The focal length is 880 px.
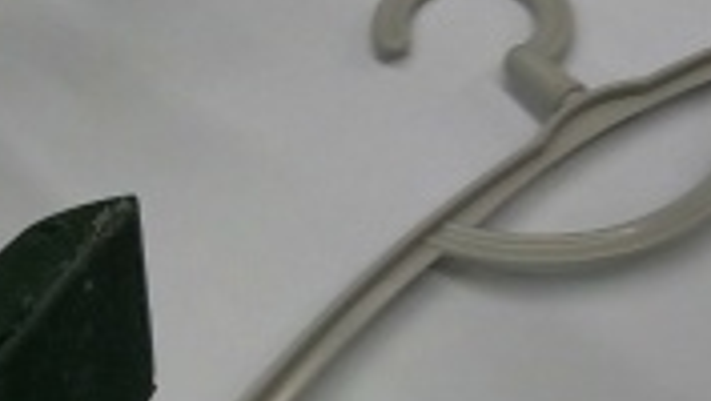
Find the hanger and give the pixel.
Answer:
(680, 78)

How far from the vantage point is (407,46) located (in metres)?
0.283

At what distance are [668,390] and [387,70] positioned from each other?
13.1cm

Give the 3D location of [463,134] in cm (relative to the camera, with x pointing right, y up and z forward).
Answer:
(3.3, 2.0, 26.0)

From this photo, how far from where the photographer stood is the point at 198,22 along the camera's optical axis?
30.3 centimetres

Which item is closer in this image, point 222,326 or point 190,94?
point 222,326

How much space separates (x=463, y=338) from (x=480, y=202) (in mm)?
43

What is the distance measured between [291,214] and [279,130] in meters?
0.032

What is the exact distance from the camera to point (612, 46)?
0.897 feet

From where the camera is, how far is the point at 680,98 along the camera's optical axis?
0.258 m

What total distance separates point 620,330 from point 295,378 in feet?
0.270

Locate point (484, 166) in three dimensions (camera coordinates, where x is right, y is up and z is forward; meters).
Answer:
(0.038, 0.010, 0.253)

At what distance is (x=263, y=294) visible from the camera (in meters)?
0.236

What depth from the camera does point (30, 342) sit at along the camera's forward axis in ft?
0.242

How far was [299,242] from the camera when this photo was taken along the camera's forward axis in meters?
0.244

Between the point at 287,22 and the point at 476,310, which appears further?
the point at 287,22

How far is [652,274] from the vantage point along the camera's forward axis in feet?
0.734

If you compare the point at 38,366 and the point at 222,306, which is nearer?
the point at 38,366
